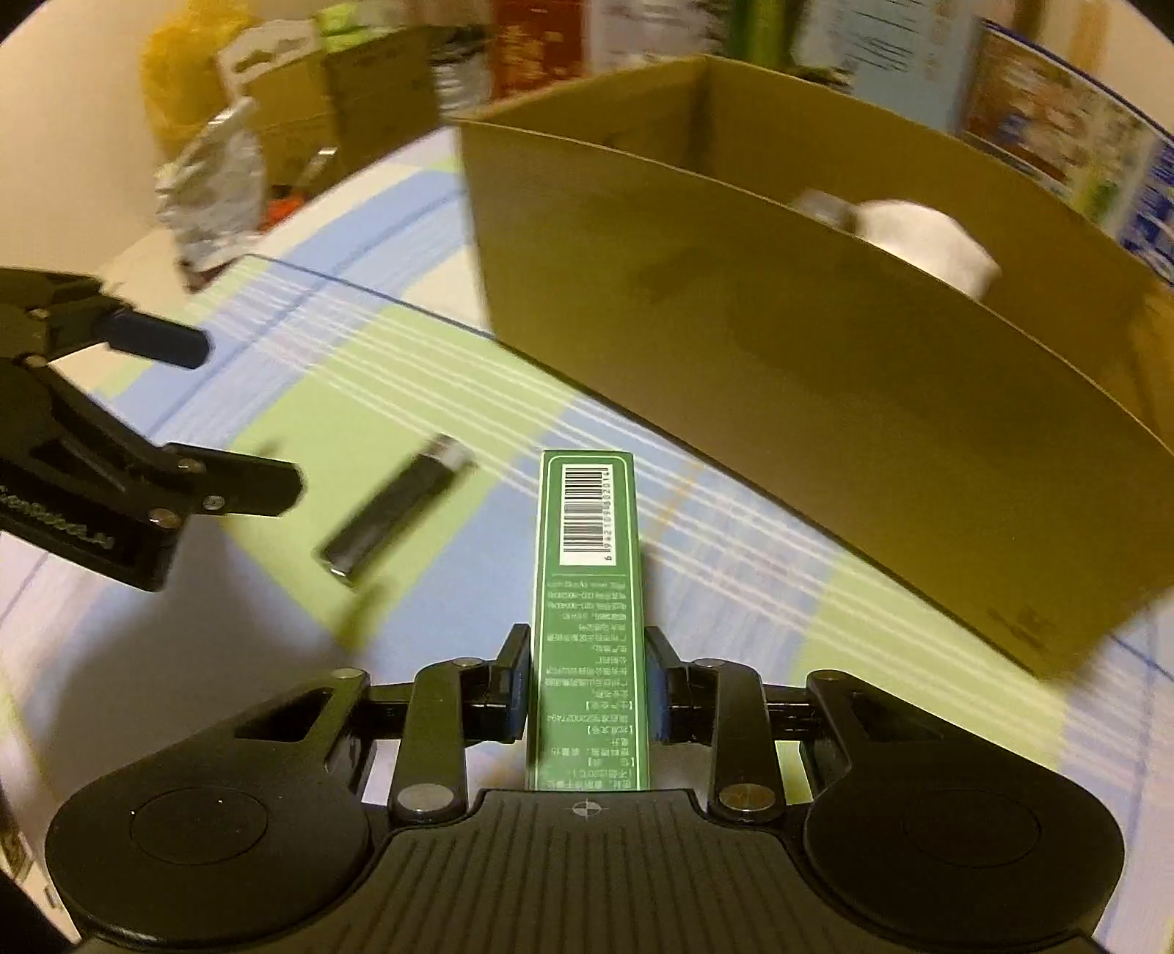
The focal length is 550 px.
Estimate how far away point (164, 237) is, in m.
0.995
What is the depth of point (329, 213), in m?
0.395
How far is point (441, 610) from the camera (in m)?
0.205
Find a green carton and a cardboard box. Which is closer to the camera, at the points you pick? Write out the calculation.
Green carton: pixel (591, 588), depth ≈ 12.9 cm
Cardboard box: pixel (808, 382), depth ≈ 17.4 cm
Depths: 12.9 < 17.4
Closer: green carton
